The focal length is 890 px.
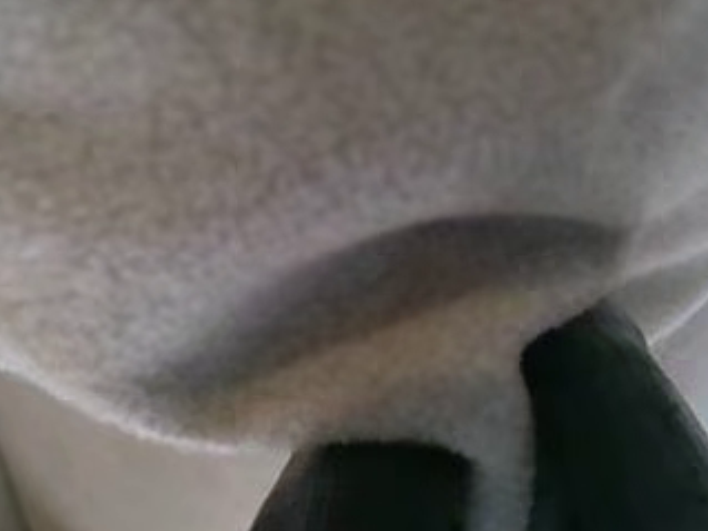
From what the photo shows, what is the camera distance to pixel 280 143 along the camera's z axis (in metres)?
0.055

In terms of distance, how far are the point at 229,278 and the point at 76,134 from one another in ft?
0.044

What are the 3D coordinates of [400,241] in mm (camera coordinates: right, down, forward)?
(3, -2, 60)

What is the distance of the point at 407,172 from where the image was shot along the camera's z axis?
5.7cm

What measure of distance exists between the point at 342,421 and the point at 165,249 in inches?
0.70

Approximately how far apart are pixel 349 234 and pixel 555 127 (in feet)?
0.051

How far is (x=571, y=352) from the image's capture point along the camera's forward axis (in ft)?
0.221

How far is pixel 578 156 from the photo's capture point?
6.1cm

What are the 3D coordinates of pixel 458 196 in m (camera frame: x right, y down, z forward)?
(0.007, -0.005, 0.059)

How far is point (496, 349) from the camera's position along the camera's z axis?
62 millimetres

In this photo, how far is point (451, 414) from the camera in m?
0.063

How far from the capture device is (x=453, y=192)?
2.32 inches

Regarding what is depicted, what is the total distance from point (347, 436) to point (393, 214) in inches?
0.67

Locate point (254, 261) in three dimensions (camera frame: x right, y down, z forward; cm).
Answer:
(-0.7, 0.0, 5.9)

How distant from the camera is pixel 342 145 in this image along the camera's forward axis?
0.055 metres

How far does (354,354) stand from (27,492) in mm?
920

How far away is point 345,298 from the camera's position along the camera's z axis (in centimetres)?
6.2
